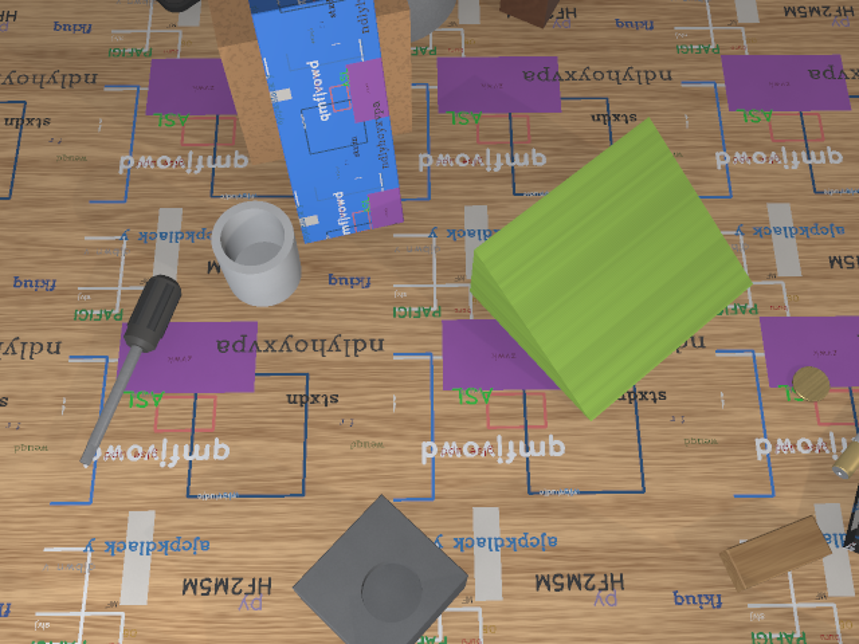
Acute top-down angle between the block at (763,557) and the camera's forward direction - 68°
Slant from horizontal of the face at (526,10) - 90°
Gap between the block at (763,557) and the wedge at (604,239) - 95 mm
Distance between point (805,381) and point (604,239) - 137 mm
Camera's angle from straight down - 22°
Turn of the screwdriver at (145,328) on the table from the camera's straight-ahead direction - 17°
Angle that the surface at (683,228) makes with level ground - 28°
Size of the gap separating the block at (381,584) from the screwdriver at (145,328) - 132 mm
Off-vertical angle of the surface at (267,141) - 0°
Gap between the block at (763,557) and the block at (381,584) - 133 mm
